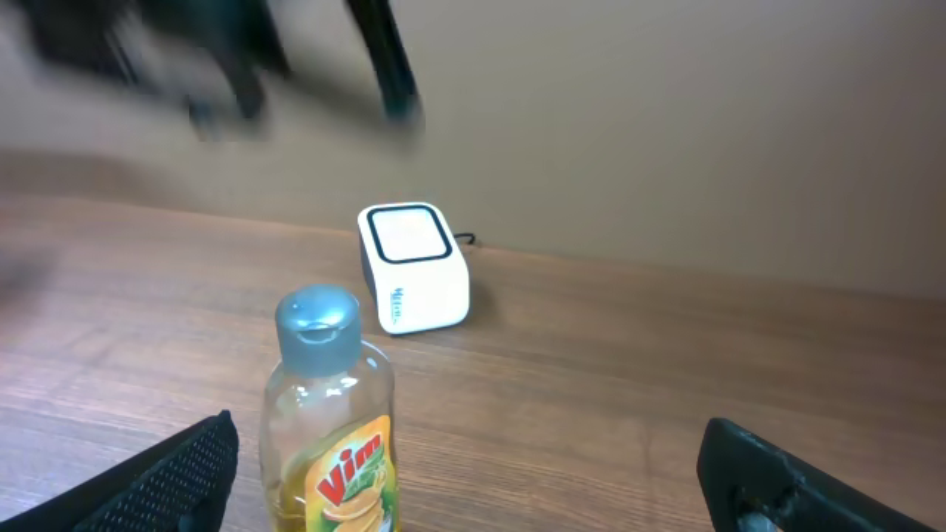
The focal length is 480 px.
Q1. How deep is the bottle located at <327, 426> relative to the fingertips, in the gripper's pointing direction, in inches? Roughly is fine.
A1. Something like 3 in.

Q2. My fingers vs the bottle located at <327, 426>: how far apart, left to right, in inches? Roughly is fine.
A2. Approximately 2 in to the left.

